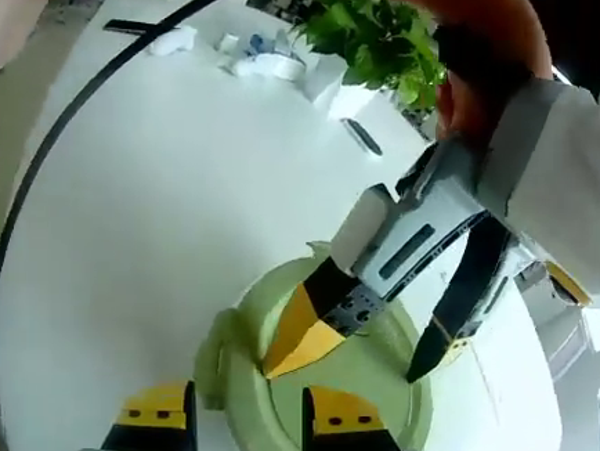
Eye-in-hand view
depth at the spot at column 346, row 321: 11.4cm
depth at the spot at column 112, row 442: 5.2cm
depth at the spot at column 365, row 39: 45.3cm
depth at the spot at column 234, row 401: 11.1cm
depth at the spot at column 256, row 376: 12.5cm
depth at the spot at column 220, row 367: 12.0cm
